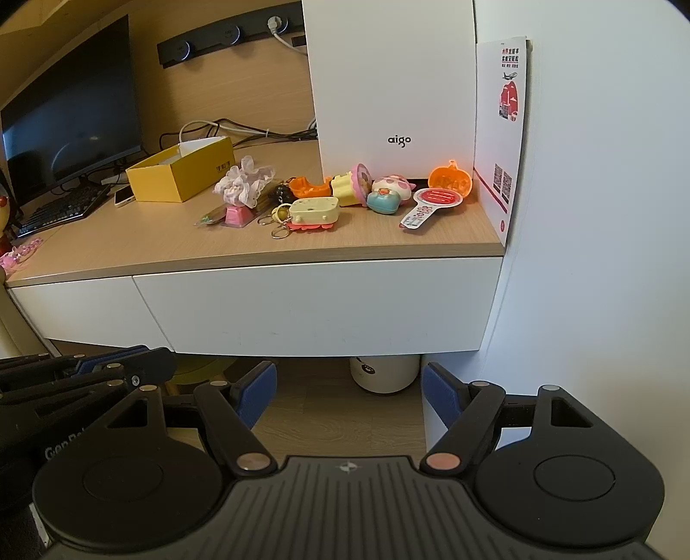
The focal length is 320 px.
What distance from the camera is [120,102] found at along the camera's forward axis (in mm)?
584

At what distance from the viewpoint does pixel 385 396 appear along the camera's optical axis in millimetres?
1061

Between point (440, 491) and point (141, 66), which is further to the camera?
point (141, 66)

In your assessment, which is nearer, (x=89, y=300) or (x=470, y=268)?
(x=470, y=268)

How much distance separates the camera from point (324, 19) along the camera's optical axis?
0.931 ft

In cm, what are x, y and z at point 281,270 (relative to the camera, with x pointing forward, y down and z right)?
(34.9, -2.2, -7.4)

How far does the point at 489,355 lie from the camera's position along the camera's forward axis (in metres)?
0.382

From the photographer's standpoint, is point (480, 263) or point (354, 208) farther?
point (354, 208)

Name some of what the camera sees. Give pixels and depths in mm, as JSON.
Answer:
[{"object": "drawer", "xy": [319, 301], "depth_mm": 375}, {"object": "table", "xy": [129, 254], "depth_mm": 382}]

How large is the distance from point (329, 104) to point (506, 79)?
0.714 feet

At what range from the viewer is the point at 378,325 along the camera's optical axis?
0.394 metres

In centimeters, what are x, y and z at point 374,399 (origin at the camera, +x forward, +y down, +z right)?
(105.7, 37.0, 8.9)

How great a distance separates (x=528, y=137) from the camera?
23.1 cm

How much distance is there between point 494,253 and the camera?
12.70 inches

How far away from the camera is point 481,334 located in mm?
397

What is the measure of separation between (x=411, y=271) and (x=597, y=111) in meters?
0.245

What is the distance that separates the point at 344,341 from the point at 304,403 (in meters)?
0.740

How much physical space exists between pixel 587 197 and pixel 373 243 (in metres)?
0.213
